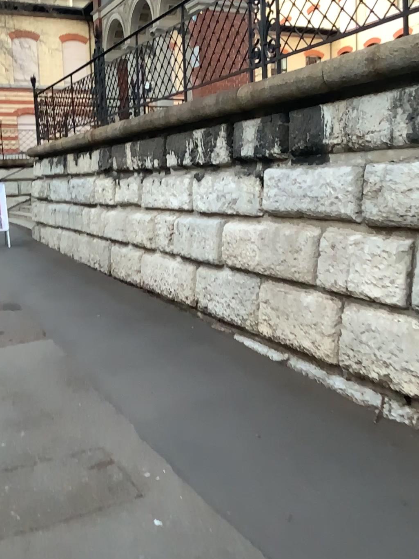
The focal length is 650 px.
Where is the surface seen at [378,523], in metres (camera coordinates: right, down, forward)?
(0.67, 0.96, 2.64)

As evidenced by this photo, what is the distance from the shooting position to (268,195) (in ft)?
15.8

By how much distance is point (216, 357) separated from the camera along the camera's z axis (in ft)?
16.0

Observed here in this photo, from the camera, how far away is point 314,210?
4354 mm

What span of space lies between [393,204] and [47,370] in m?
2.57

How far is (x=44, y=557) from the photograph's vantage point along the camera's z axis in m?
2.45

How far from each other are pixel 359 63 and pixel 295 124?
34.9 inches

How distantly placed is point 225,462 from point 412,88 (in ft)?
7.22

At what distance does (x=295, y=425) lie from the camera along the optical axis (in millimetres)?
3618

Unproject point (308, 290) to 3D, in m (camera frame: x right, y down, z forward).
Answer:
(0.67, 0.07, 4.46)

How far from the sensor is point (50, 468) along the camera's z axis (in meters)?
3.19

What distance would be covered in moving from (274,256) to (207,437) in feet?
5.61

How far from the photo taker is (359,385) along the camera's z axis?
13.0 feet

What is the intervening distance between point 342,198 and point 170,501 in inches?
84.9

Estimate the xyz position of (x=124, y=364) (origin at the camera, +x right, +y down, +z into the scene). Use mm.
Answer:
(-607, 601, 4700)

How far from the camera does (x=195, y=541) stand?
100 inches

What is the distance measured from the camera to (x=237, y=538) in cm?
255
